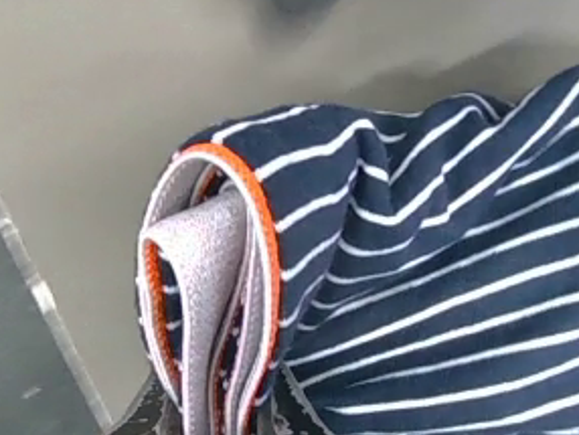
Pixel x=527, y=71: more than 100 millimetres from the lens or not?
yes
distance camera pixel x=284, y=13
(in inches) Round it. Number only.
5
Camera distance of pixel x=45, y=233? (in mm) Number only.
148
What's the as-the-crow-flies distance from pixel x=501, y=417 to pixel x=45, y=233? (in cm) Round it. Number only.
9
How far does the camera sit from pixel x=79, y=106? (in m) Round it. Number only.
0.15
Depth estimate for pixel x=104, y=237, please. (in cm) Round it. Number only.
15
